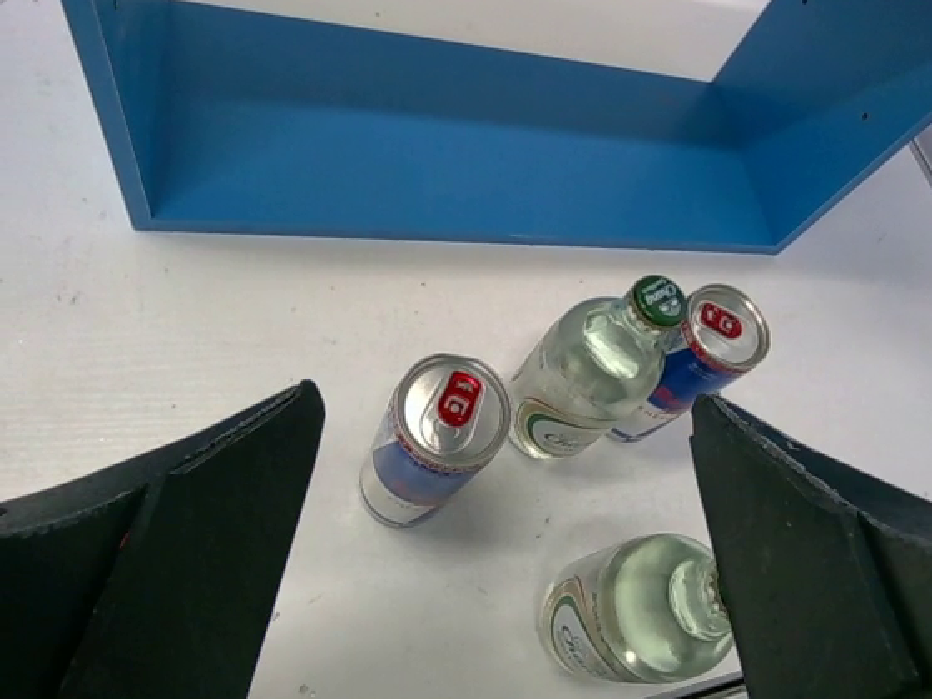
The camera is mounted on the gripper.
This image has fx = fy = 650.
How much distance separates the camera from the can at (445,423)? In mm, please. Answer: 273 millimetres
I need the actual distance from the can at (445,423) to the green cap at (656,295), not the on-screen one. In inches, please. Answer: 4.4 inches
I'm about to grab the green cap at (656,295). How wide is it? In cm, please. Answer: 2.6 centimetres
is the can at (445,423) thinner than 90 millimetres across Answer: yes
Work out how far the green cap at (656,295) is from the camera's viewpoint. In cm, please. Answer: 29.8 centimetres
